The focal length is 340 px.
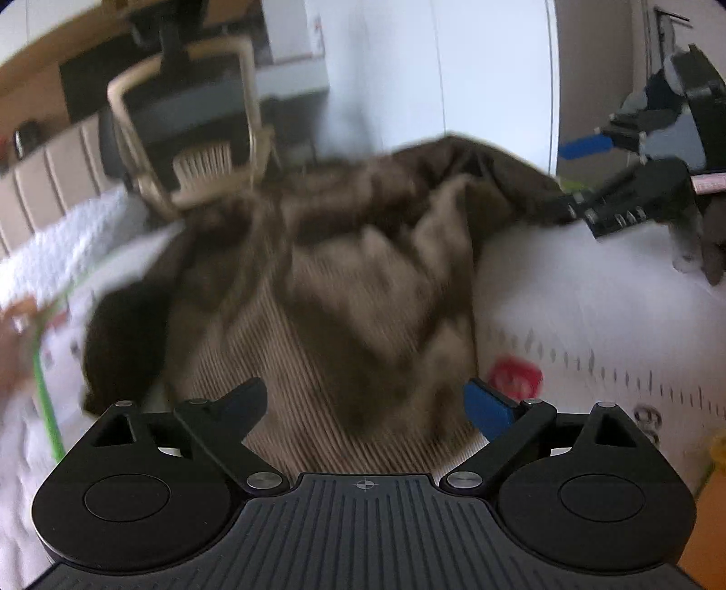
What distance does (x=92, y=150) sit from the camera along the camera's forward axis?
0.981 m

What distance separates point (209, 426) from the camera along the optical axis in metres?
0.079

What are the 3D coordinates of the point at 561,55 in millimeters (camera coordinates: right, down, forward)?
(403, -501, 467)

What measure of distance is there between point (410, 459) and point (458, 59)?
0.957 m

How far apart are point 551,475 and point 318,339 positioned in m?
0.145

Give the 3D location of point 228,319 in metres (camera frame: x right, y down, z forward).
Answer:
(-0.094, 0.013, 0.225)

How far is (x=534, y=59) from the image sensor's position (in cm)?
52.1

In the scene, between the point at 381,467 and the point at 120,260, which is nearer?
the point at 381,467

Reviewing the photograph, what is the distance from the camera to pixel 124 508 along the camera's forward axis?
42 mm

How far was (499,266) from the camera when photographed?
22.9 cm

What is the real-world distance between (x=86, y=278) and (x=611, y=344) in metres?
0.539

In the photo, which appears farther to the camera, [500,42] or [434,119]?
[434,119]

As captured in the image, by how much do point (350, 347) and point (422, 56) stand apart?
3.381 feet

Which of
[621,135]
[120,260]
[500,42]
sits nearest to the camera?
[621,135]

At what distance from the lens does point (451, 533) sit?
0.045m

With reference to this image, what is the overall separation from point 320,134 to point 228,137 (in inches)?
39.92

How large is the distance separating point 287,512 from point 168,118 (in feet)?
3.757

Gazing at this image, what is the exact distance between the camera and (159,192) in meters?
0.906

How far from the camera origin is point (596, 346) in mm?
161

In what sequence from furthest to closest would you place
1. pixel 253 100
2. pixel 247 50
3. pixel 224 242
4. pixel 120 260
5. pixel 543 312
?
pixel 253 100 > pixel 247 50 > pixel 120 260 > pixel 224 242 > pixel 543 312

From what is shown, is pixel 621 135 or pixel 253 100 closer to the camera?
pixel 621 135

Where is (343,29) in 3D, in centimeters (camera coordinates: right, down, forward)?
(-8.9, -119.8, 114.8)

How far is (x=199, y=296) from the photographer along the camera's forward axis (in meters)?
0.249
